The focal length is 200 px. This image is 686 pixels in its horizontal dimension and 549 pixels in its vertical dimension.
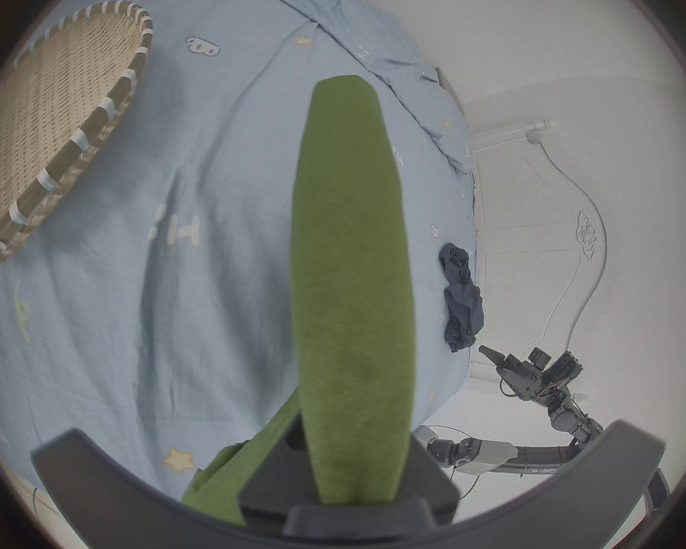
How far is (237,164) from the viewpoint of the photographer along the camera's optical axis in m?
0.179

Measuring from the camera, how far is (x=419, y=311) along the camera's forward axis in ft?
1.439

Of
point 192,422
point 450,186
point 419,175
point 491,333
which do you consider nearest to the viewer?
point 192,422

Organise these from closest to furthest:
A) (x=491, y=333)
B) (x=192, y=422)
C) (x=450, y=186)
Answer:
(x=192, y=422) → (x=450, y=186) → (x=491, y=333)

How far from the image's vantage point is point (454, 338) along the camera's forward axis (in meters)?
0.559

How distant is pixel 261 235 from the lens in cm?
20.1

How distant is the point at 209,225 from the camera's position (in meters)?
0.164

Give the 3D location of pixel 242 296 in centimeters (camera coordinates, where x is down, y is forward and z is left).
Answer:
(2.2, 18.7, 10.2)

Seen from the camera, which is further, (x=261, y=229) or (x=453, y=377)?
(x=453, y=377)

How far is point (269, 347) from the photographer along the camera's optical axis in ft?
0.673

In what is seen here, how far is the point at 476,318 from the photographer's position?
53.7 cm

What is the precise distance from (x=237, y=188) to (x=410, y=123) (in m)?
0.524

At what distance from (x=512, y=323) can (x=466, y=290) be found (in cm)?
41.4

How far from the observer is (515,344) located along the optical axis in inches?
26.49

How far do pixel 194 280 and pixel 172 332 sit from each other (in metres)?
0.052

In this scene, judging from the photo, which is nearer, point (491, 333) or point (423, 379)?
point (423, 379)

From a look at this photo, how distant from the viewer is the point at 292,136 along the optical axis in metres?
0.222

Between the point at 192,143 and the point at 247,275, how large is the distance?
0.486 feet

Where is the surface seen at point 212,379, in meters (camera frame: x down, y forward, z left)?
(0.105, 0.162, 0.131)

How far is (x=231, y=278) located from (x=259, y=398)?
13.9 centimetres

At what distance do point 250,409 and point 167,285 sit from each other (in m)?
0.159

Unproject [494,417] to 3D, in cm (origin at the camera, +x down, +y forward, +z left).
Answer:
(65.4, 62.9, -68.6)

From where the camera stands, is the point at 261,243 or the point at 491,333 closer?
the point at 261,243
